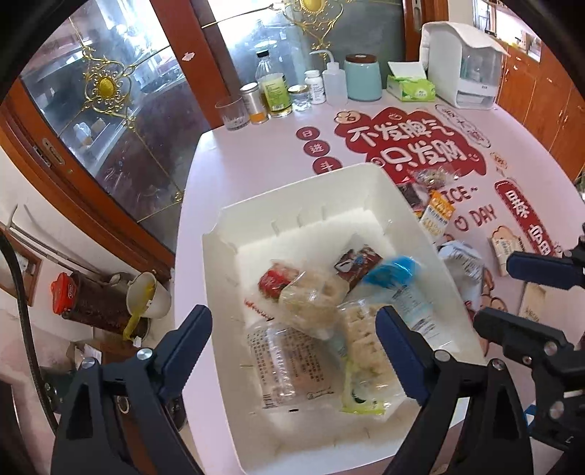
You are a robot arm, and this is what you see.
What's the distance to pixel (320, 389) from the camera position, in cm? Roughly 19.3cm.
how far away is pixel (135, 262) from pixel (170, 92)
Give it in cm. Roughly 133.3cm.
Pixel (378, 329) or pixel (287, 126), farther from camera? Pixel (287, 126).
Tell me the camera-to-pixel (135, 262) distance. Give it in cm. Roughly 102.1cm.
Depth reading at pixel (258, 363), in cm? Roughly 21.8cm.
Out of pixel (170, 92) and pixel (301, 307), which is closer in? Pixel (301, 307).
